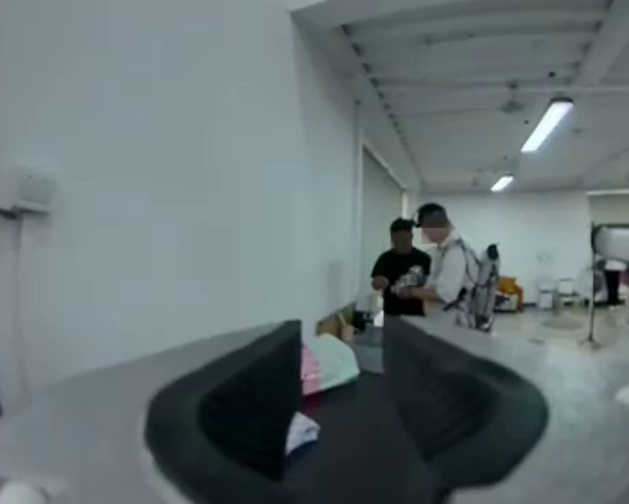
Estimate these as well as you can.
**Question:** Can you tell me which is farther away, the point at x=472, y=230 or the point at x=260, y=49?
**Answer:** The point at x=472, y=230

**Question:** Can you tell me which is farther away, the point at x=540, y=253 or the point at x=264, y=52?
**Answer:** The point at x=540, y=253

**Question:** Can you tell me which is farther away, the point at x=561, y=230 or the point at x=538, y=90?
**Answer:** The point at x=561, y=230

